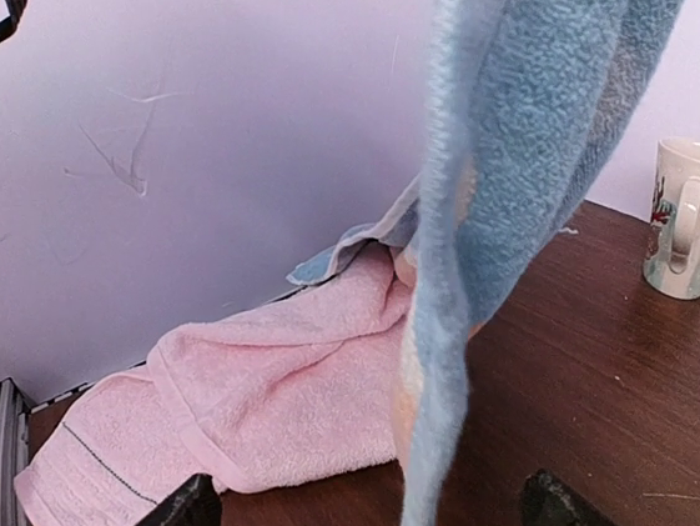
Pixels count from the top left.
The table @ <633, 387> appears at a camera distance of 25.0 cm.
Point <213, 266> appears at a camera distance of 42.3 cm.
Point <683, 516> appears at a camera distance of 15.9 cm.
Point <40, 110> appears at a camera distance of 27.4 cm.
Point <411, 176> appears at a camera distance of 52.9 cm.
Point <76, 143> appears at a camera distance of 30.3 cm.
